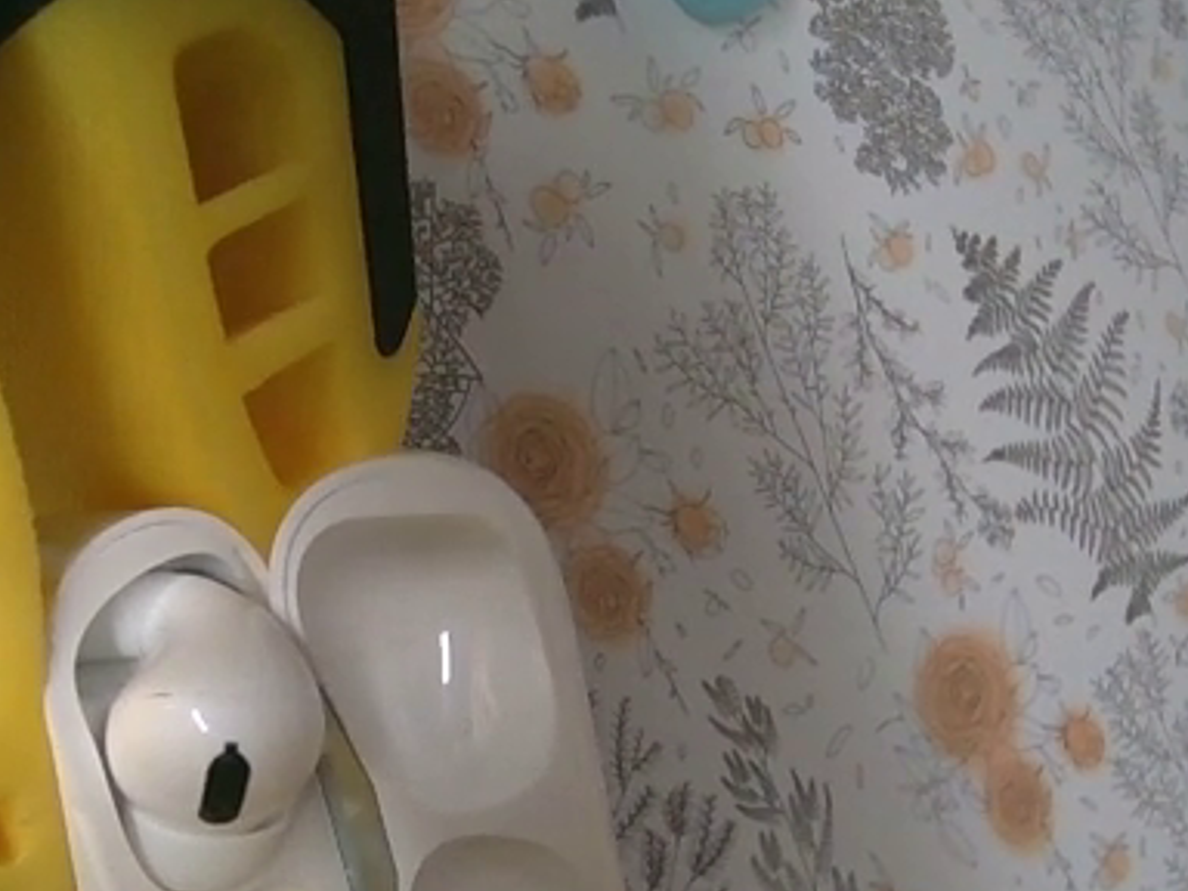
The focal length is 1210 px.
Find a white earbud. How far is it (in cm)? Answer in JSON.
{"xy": [211, 740], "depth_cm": 7.9}
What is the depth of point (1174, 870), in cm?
43.4
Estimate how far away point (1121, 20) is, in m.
0.476
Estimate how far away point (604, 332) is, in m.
0.361
